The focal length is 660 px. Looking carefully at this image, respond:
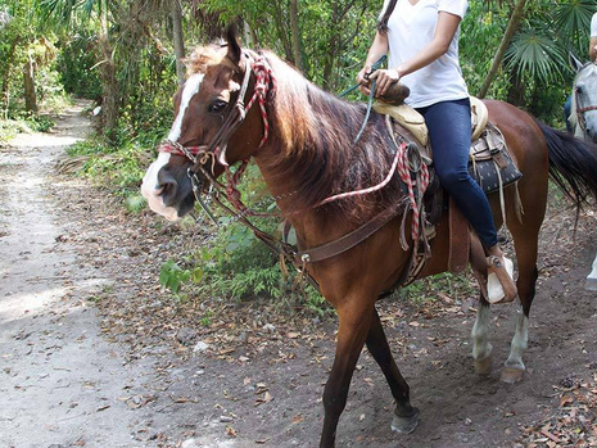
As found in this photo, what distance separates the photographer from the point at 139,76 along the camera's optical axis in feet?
52.9

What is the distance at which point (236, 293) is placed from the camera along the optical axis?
6387 mm

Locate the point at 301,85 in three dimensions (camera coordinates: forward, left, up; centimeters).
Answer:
(335, -1, 71)

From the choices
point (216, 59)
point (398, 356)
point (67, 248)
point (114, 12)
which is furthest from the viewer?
point (114, 12)

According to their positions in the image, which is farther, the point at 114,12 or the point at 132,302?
the point at 114,12

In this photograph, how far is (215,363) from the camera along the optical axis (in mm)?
5639

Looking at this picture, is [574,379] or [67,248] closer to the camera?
[574,379]

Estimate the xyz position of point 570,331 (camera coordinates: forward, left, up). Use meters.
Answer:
(5.34, -2.22, -0.88)

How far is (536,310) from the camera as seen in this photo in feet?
19.4

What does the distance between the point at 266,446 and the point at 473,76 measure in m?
7.25

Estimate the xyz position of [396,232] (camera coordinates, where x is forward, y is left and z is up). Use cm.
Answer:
(366, -54, -5)

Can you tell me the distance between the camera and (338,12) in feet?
22.0

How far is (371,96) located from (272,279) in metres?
3.07

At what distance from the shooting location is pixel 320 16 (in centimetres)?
647

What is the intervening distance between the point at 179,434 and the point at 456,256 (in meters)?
2.28

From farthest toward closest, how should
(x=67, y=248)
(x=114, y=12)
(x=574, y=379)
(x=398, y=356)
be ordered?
(x=114, y=12) > (x=67, y=248) > (x=398, y=356) > (x=574, y=379)

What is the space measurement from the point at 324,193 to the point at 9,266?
21.5 ft

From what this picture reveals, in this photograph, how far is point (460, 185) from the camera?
147 inches

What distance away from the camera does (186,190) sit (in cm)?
291

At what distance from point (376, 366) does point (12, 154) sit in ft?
54.0

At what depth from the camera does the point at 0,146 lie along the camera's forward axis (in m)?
20.0

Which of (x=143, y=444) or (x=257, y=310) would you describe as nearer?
(x=143, y=444)

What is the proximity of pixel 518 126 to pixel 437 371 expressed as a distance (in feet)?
6.31
